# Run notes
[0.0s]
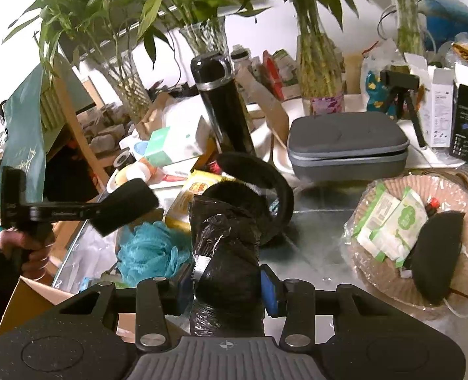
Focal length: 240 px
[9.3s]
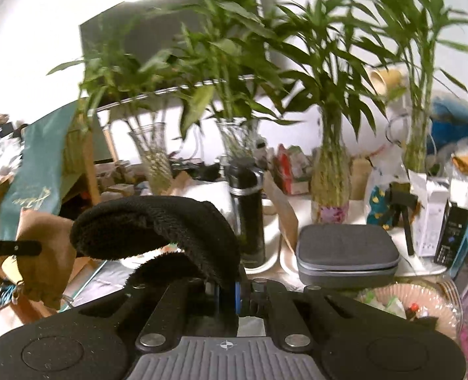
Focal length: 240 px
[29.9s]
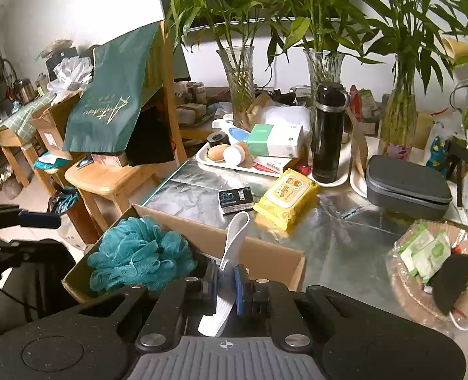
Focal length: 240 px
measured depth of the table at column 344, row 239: 17.6 in
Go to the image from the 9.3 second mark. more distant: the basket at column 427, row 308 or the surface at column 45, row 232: the basket at column 427, row 308
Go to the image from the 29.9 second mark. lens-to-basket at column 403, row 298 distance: 12.7 in
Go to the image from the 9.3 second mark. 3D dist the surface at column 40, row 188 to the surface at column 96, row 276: 17.0 in
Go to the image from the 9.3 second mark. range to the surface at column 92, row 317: 2.3 in
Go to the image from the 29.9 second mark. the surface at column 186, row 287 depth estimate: 3.5 in
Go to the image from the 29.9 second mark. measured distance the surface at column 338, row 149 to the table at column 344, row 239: 8.0 in
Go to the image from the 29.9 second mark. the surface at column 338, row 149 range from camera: 20.5 in
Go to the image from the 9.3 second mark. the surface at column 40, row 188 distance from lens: 26.9 in
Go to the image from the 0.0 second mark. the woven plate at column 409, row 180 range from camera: 12.8 in
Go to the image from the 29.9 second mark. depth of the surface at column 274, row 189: 20.2 in
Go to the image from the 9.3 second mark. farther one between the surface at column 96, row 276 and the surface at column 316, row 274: the surface at column 96, row 276
